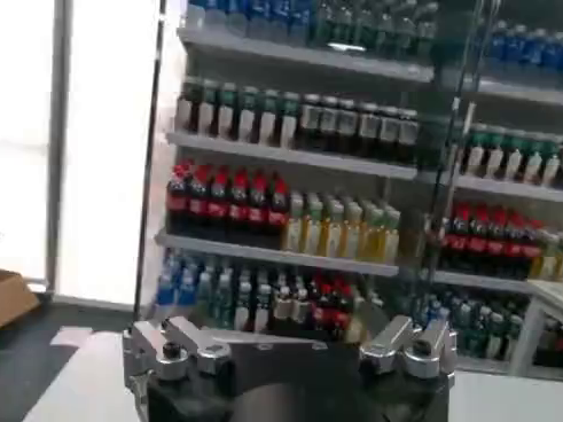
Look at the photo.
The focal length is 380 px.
the depth at the point at (x=5, y=401)? Answer in cm. Leave out the unit.
135
Is the point at (x=292, y=138) in excess of 67 cm from the lens?
yes
What is the depth value of the point at (x=62, y=267)? Answer in cm. Leave out the unit.
196
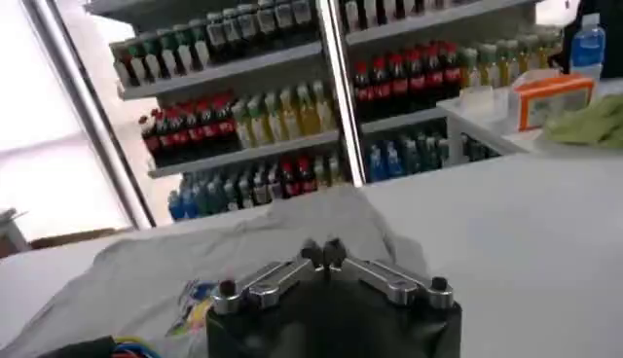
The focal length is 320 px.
the depth at the point at (x=36, y=330)? Answer in cm. Leave out the unit.
47
Is the point at (x=46, y=232) in excess of 370 cm from the lens?
no
What is the depth value of the point at (x=384, y=167)? Answer in cm. Leave out the unit.
142
